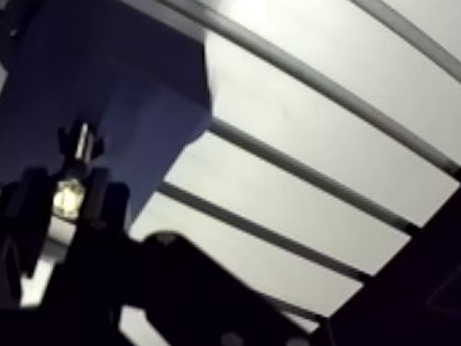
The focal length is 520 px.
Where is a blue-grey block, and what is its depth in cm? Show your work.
Position in the image: (107, 69)
Endpoints: (9, 74), (206, 125)
Span in the image = sqrt((206 - 9)**2 + (125 - 74)**2) = 203 px
True span ~ 7.8 cm
Depth = focal length * true span / span in the image = 520 * 7.8 / 203 = 20.0 cm
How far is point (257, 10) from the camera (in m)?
0.244
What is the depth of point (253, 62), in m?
0.258
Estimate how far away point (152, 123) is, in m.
0.199
